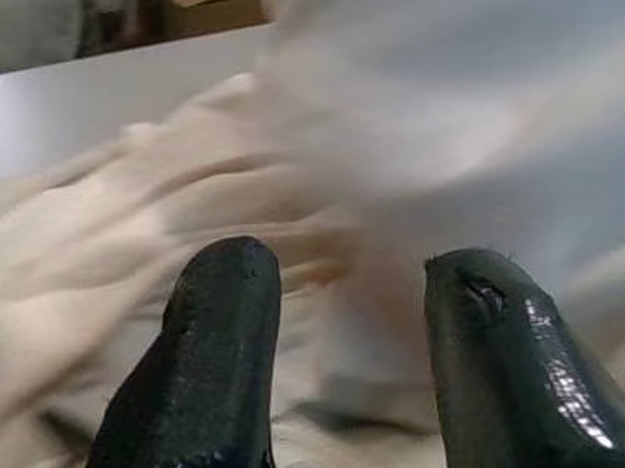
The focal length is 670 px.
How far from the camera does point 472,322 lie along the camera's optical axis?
0.078 metres

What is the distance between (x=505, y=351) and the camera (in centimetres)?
7.1

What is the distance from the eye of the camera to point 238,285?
3.18 inches

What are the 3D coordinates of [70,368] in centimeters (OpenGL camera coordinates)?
(-6.7, -3.7, -18.1)

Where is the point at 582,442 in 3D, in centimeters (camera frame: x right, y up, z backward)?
(2.5, -1.9, -6.1)

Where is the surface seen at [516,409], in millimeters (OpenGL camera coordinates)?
(20, -17, -66)

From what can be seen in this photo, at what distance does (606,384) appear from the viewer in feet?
0.218

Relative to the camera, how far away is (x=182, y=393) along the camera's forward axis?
0.207 ft

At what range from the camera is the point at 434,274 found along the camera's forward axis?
0.315ft

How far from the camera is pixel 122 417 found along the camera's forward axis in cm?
6.3

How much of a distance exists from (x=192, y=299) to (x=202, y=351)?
0.011 meters

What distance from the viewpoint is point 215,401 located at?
6.2 centimetres

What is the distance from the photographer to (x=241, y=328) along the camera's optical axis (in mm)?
73
